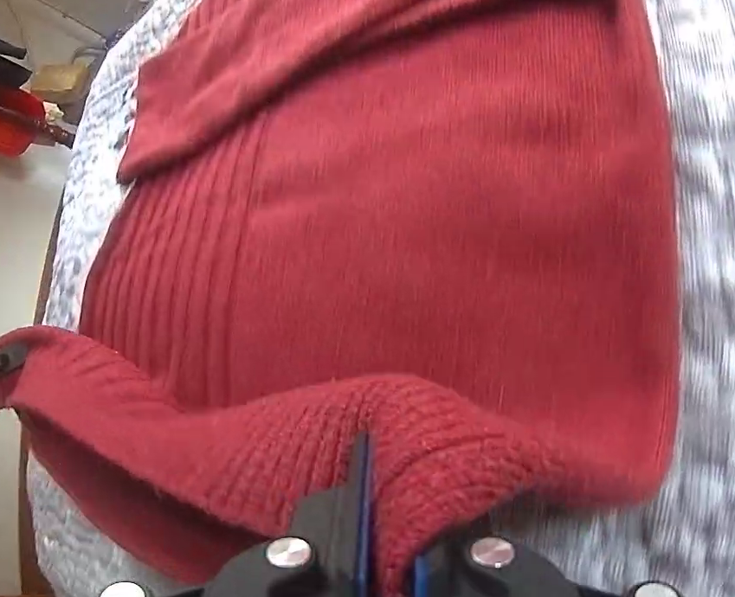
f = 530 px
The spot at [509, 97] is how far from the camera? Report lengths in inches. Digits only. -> 9.2
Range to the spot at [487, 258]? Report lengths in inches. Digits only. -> 8.7
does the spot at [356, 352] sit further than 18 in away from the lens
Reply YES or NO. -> NO
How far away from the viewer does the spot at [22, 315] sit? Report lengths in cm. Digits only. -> 217.2
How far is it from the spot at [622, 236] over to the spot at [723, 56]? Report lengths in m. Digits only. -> 0.101
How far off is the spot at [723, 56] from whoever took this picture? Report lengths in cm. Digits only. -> 17.6
